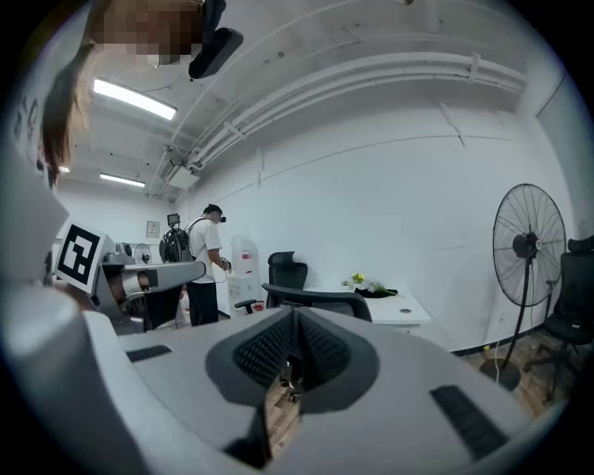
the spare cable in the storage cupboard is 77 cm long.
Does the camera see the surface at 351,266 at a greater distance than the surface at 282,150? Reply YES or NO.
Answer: NO
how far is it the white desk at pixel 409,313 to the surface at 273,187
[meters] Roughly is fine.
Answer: 1.9 m
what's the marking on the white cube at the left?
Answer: a black and white square marker, like a qr-style tag
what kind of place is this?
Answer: an indoor office or workshop room
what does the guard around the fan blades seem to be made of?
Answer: it looks like it's made of metal wire.
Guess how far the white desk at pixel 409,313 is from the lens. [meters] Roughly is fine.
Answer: 0.6 m
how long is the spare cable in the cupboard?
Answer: 77 cm
